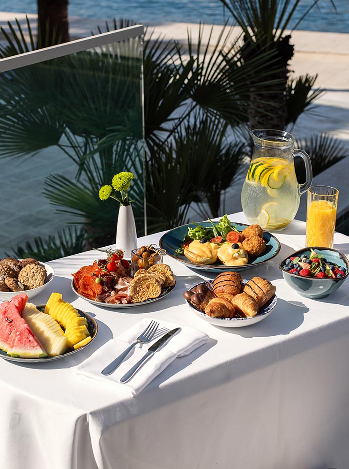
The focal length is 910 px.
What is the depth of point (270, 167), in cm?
231.9
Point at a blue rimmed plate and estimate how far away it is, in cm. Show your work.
Location: (218, 266)
Edge pixels: (159, 244), (277, 253)
Size in the image = √((277 − 159)² + (253 − 244)²) = 118 px
True size ≈ 29.0 cm
Depth = focal length × true size / size in the image = 910 × 29.0 / 118 = 223.6 cm
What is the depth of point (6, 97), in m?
2.792
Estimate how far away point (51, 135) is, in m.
2.967
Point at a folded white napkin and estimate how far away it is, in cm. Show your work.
Location: (137, 352)
Edge pixels: (81, 376), (204, 333)
Size in the image = √((204 − 81)² + (376 − 333)²) = 130 px
True size ≈ 26.0 cm
Depth = focal length × true size / size in the image = 910 × 26.0 / 130 = 182.0 cm
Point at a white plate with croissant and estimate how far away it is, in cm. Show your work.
Location: (232, 299)
Edge pixels: (186, 300), (277, 299)
Size in the image = √((277 − 186)² + (300 − 299)²) = 91 px
True size ≈ 19.4 cm
Depth = focal length × true size / size in the image = 910 × 19.4 / 91 = 194.0 cm
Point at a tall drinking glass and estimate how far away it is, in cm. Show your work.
Location: (321, 215)
Edge pixels: (319, 245), (323, 185)
Size in the image = √((323 − 319)² + (245 − 185)²) = 60 px
True size ≈ 14.6 cm
Depth = focal length × true size / size in the image = 910 × 14.6 / 60 = 221.4 cm
